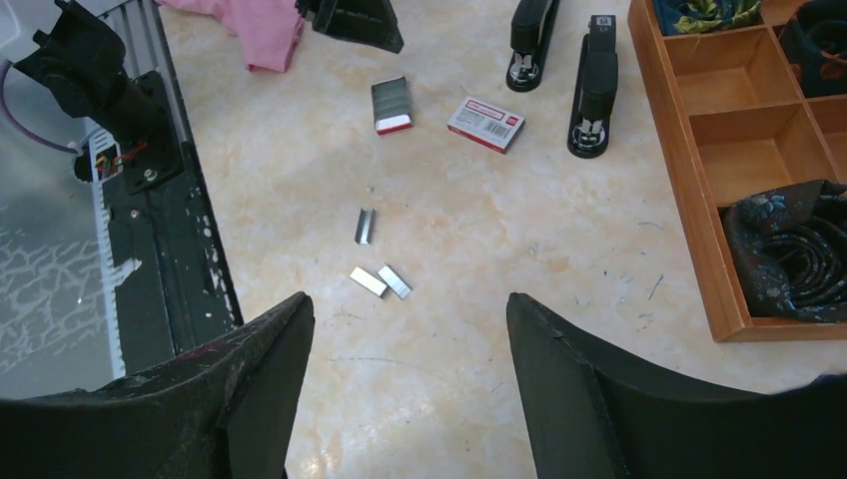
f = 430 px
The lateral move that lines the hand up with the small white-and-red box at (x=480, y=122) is 6.1cm right.
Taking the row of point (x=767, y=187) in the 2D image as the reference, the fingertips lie below it.
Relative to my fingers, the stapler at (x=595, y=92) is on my right.
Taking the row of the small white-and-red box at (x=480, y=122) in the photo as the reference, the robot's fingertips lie below it.
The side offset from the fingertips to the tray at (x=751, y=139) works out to 28.6cm right.
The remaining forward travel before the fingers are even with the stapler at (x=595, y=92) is 23.4cm.
